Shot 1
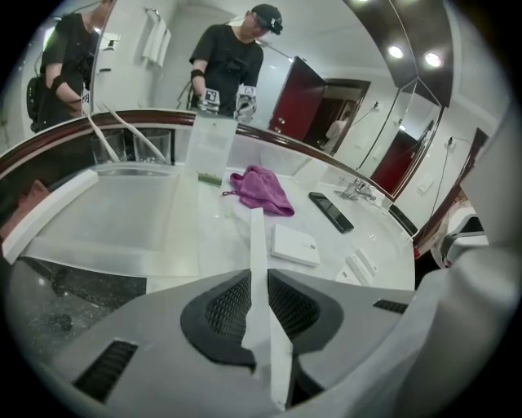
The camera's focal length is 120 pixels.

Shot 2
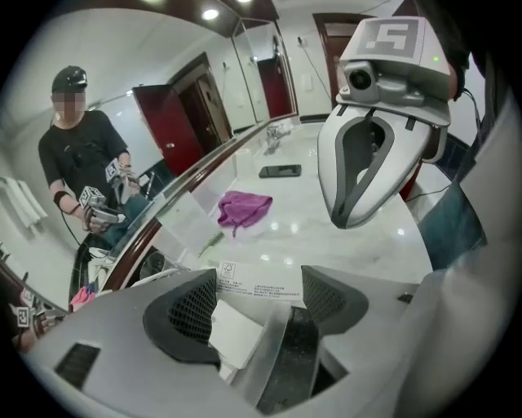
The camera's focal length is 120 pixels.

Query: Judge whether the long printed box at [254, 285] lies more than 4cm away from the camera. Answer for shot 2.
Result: yes
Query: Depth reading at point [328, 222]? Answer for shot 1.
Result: 31.1cm
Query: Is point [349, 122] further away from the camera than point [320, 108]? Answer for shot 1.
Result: no
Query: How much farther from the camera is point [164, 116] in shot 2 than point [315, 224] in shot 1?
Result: 80.6cm
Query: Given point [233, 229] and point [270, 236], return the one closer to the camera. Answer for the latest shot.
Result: point [270, 236]
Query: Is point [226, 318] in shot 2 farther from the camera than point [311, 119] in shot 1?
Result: no
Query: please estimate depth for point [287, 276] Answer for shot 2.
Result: 8.8cm
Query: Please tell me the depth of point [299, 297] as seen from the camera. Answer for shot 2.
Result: 8.0cm
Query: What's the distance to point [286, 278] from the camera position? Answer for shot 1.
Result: 8.7cm
